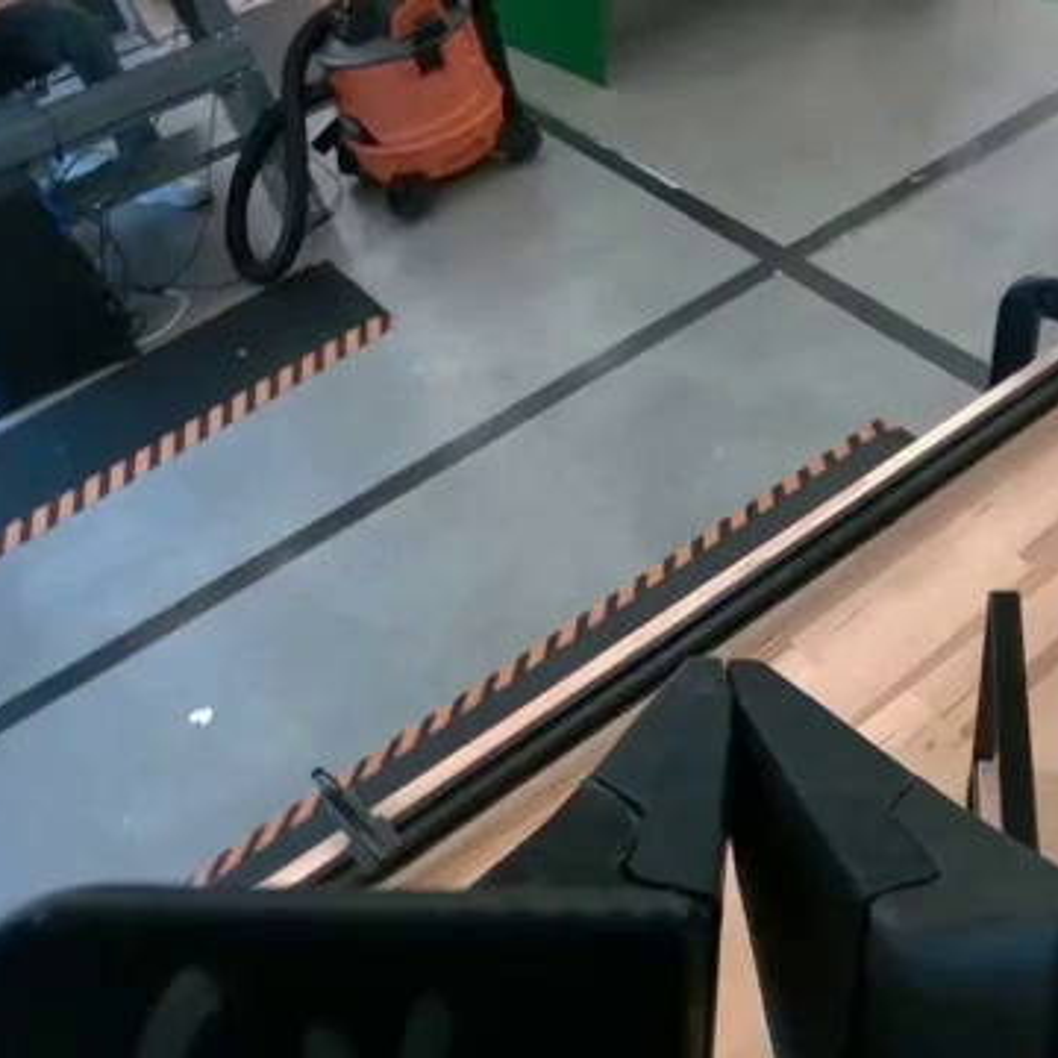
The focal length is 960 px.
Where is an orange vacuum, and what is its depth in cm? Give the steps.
Position in the image: (409, 54)
Endpoints: (232, 172), (504, 53)
Apparent size = sqrt((504 - 232)^2 + (172 - 53)^2) = 297 px
Physical size: about 86.9 cm
Depth = focal length * physical size / apparent size = 960 * 86.9 / 297 = 280.9 cm
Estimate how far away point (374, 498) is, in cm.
205.7
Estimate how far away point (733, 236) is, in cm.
247.7
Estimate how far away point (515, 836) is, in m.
0.530
